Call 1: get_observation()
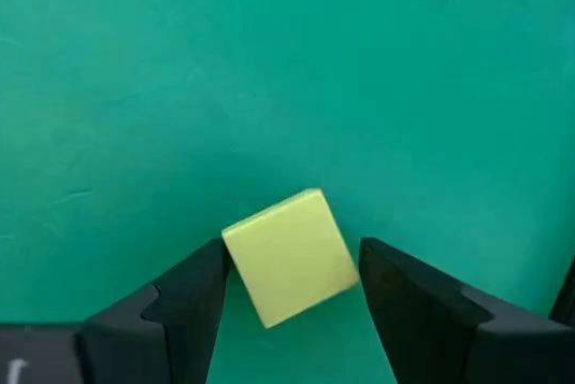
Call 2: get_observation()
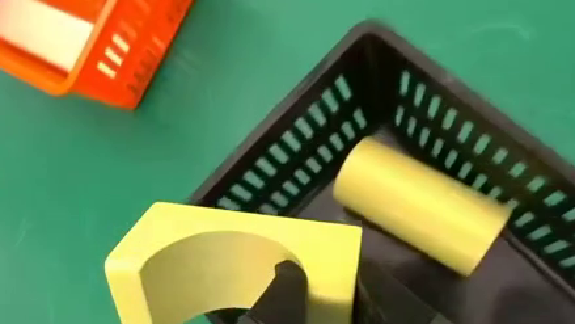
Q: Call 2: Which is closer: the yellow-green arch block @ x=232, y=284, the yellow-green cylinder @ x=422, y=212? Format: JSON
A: {"value": "yellow-green arch block"}
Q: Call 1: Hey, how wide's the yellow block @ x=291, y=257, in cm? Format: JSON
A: {"value_cm": 3}
